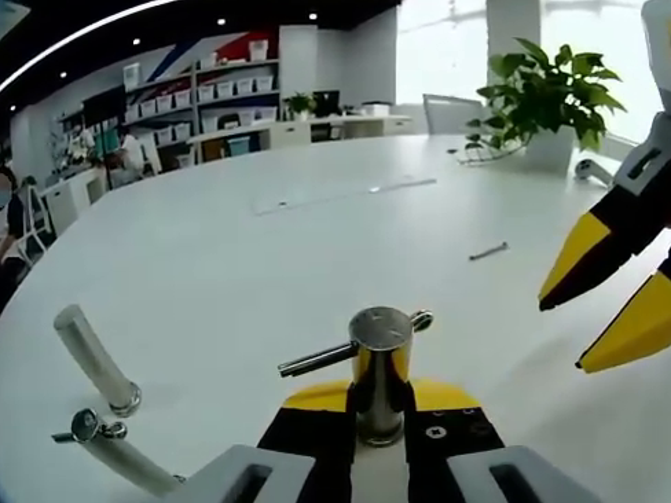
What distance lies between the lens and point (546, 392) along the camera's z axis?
0.110 m

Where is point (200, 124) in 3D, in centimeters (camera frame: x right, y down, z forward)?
(-232.7, -210.0, 419.3)

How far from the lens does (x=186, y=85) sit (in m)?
3.956

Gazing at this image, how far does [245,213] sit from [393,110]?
13.906ft

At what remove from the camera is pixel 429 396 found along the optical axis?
8.4 centimetres

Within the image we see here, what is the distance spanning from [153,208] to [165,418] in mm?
449

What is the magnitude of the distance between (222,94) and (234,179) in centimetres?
460.7

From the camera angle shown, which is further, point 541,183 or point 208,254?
point 541,183

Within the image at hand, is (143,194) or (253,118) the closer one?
(143,194)

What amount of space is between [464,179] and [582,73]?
1.583ft

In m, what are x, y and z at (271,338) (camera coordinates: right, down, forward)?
(-0.040, 0.053, 0.171)

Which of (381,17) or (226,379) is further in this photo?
(381,17)

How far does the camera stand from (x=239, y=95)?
419.4cm

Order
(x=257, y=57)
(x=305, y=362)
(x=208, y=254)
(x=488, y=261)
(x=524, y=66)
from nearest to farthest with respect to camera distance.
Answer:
(x=305, y=362), (x=488, y=261), (x=208, y=254), (x=524, y=66), (x=257, y=57)

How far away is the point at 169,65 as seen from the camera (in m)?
3.851

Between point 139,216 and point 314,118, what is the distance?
2937mm

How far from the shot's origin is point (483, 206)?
345 mm

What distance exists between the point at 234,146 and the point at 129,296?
4.696 m

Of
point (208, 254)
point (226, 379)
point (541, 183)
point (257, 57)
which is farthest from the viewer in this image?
point (257, 57)

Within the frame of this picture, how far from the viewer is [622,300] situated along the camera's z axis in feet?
0.501

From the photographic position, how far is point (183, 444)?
10.5 cm

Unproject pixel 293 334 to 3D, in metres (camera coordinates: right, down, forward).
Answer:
(-0.027, 0.051, 0.174)

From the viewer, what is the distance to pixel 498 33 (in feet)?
6.229
